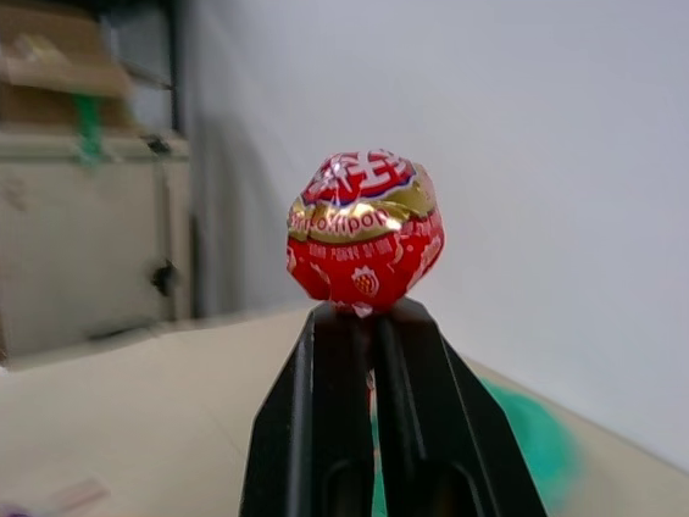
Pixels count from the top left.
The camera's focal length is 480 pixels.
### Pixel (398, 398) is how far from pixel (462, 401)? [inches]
About 0.4 in

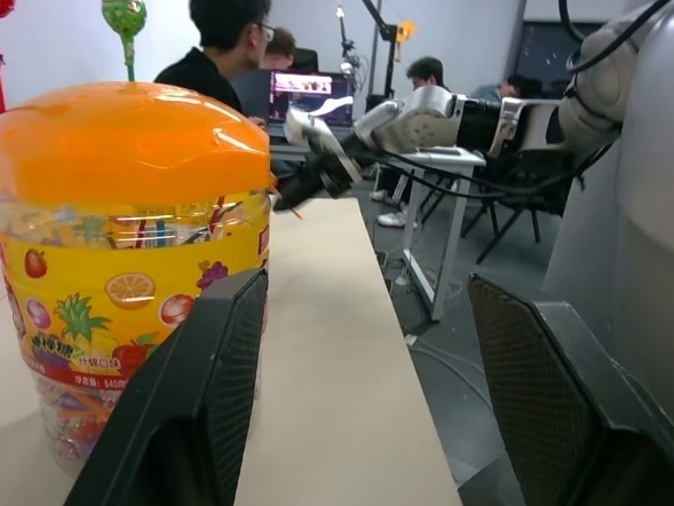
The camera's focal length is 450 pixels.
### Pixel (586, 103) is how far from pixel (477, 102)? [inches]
About 4.4 in

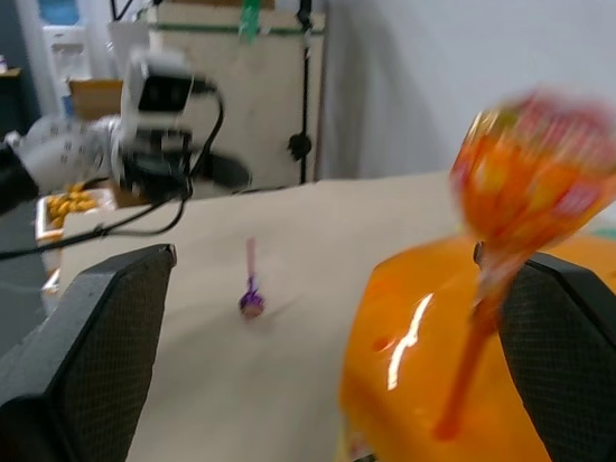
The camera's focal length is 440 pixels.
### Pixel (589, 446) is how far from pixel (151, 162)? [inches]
About 14.7 in

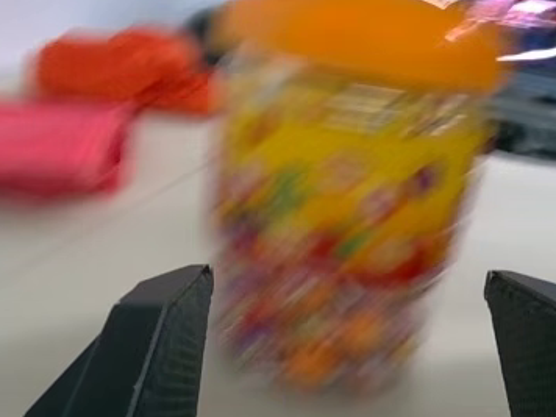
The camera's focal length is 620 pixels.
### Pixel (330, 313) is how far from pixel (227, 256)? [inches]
About 2.5 in

